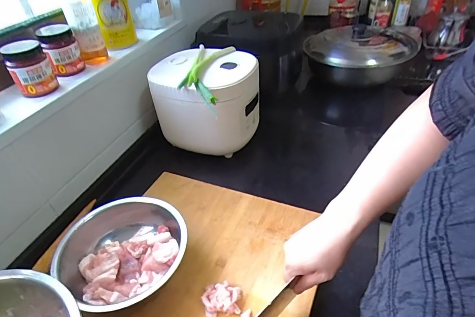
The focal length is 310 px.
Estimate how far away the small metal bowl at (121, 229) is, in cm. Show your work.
Opposite edges: (74, 298), (177, 209)
Physical span ≈ 22.5 cm
Apparent span = √((177 − 74)² + (298 − 209)²) = 136 px
Distance from the camera = focal length × physical span ÷ apparent span = 310 × 22.5 ÷ 136 = 51.3 cm
